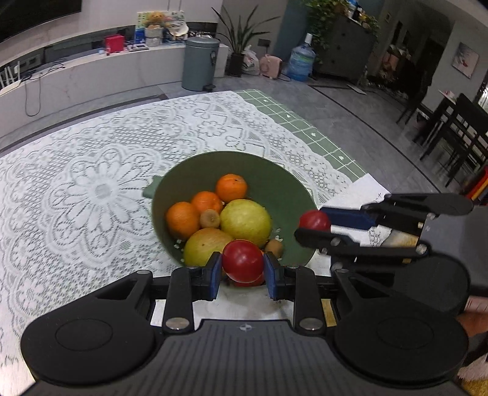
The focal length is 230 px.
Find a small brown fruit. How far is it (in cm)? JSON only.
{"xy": [209, 217], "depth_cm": 28.1}
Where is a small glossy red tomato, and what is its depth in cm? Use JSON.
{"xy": [243, 263], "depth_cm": 14.3}
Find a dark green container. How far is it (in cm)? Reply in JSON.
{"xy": [273, 187], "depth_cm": 33.5}
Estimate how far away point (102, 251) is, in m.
0.26
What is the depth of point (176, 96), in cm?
145.6
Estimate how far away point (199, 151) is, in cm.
43.6
